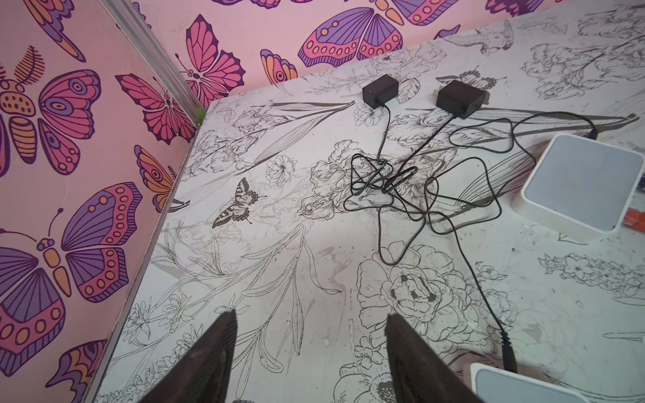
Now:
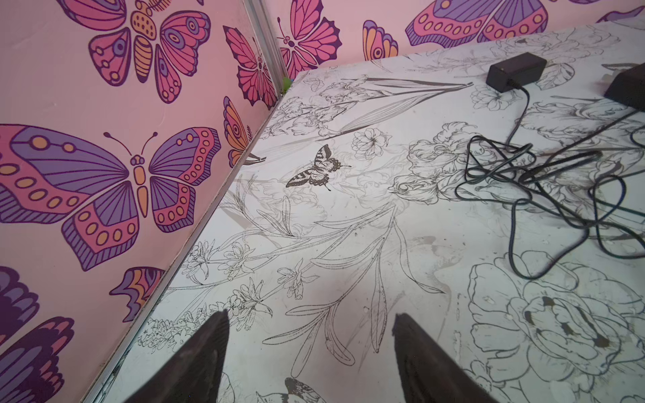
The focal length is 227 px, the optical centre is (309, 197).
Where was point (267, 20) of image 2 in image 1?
[164, 58]
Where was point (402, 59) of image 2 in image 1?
[300, 81]
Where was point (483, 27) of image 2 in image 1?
[358, 47]
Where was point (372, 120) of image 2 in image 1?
[280, 147]
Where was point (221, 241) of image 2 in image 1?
[157, 298]
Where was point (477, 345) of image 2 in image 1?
[363, 325]
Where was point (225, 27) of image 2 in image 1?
[118, 76]
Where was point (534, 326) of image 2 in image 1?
[396, 299]
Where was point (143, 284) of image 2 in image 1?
[85, 361]
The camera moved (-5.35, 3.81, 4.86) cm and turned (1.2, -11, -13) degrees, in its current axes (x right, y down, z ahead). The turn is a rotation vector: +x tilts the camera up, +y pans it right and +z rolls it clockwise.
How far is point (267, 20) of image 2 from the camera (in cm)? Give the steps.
Same point in image 1: (164, 58)
Lens distortion: small, but non-square pixels can throw off triangulation
Depth: about 49.8 cm
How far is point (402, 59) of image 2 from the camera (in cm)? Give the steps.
Same point in image 1: (300, 81)
Lens distortion: small, but non-square pixels can throw off triangulation
Depth: about 44.6 cm
